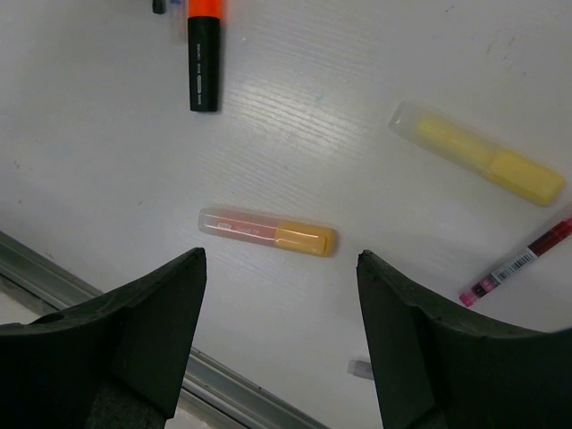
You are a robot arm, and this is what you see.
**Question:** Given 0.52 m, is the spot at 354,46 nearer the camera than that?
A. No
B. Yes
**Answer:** B. Yes

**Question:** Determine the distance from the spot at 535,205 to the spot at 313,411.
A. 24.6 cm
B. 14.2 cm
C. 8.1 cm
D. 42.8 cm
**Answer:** A. 24.6 cm

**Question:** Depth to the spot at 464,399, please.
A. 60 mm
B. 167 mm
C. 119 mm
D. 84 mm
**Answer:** A. 60 mm

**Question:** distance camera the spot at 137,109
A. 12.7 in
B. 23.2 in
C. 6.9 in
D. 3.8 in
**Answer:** A. 12.7 in

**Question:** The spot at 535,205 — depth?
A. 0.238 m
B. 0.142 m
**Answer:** A. 0.238 m

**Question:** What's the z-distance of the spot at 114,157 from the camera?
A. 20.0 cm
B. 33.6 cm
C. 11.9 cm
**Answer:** B. 33.6 cm

